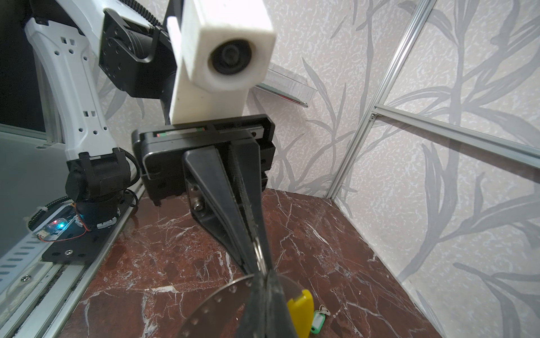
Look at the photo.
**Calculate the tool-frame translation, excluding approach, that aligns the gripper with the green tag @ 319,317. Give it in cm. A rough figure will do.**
Right 11 cm, down 32 cm

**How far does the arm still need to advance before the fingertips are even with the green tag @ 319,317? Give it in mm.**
146 mm

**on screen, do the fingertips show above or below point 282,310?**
Above

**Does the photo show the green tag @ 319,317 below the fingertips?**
Yes

